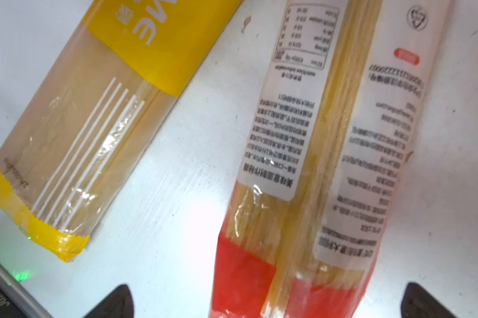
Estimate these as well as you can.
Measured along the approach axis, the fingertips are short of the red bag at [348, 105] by seven centimetres.
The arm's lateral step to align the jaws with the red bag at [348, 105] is four centimetres right.
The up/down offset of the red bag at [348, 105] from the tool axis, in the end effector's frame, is four centimetres up.
